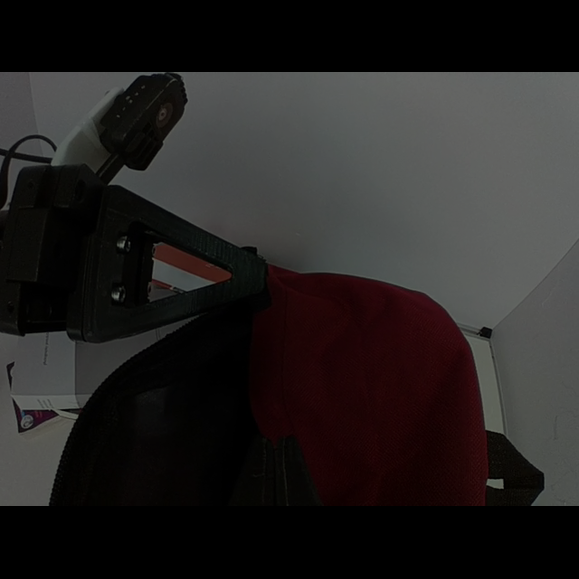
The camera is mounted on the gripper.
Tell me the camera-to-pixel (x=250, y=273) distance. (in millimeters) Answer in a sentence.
Seen from the camera, pixel (x=250, y=273) lies at a depth of 136 millimeters.
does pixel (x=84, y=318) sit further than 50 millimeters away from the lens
Yes
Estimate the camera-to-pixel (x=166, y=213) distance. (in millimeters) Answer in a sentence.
Pixel (x=166, y=213) appears at a camera distance of 126 millimeters.
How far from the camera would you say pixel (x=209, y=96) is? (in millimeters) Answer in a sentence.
The distance from the camera to pixel (x=209, y=96) is 415 millimeters.
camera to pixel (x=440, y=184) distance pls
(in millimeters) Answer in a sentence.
From the lens, pixel (x=440, y=184) is about 448 millimeters away.
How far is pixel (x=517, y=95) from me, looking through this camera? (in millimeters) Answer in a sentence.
The camera sees pixel (x=517, y=95) at a depth of 305 millimeters.
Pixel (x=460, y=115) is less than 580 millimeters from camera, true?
Yes
